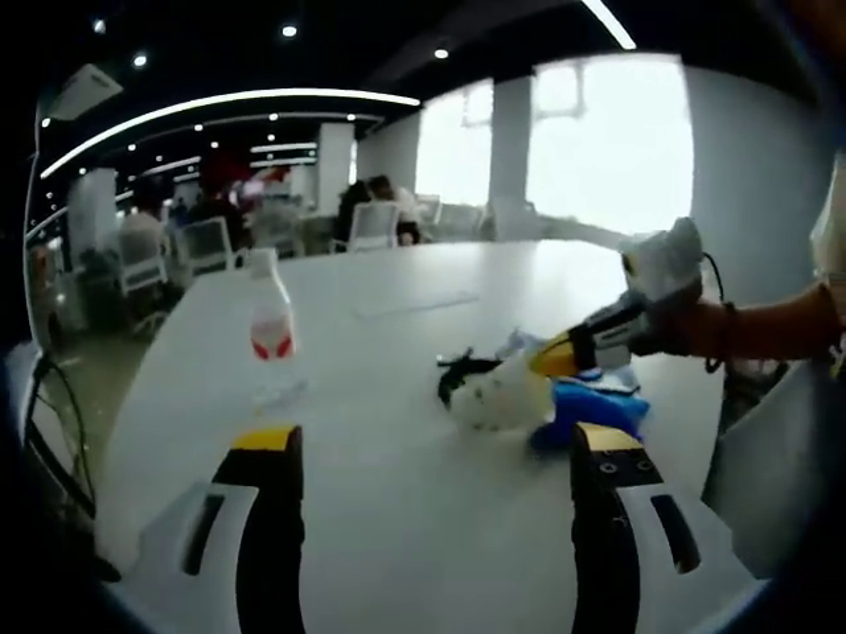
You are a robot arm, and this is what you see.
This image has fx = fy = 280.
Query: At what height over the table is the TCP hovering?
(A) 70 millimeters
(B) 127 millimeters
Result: B
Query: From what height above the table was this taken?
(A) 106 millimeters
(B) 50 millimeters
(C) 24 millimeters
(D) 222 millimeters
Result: D
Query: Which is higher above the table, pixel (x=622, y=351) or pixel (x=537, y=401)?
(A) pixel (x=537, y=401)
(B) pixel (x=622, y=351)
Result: B
